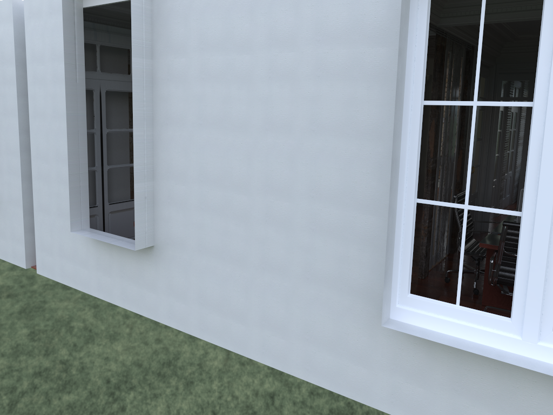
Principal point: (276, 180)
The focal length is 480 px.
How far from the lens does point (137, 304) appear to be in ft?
14.5

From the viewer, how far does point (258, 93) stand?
3385 mm

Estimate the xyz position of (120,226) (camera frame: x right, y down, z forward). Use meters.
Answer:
(-1.92, 0.56, 5.89)

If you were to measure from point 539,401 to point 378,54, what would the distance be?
6.92 feet

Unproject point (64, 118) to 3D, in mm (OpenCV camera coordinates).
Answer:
(-2125, -628, 4794)

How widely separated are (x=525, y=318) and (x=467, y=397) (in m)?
0.68

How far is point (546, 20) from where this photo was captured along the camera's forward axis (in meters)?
2.24

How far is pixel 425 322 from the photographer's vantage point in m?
2.72

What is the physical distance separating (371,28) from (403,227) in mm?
1195

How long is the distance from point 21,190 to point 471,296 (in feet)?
16.7

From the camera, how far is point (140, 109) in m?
3.93

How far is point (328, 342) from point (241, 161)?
1.42m

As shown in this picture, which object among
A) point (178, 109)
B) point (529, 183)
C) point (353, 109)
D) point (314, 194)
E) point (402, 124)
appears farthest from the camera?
point (178, 109)

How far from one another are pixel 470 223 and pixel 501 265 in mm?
1380

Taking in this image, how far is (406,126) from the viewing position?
2661 millimetres

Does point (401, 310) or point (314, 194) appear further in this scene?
point (314, 194)

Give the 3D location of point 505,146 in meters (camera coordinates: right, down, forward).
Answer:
(4.27, -0.65, 8.92)

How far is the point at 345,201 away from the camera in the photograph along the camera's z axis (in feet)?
10.1

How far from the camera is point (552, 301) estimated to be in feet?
7.71

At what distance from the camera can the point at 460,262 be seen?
261 cm

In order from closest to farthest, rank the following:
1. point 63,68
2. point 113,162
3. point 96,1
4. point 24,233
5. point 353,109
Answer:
point 353,109 < point 96,1 < point 63,68 < point 24,233 < point 113,162

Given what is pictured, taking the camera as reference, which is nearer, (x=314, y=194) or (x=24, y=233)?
(x=314, y=194)

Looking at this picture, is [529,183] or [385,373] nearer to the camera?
[529,183]
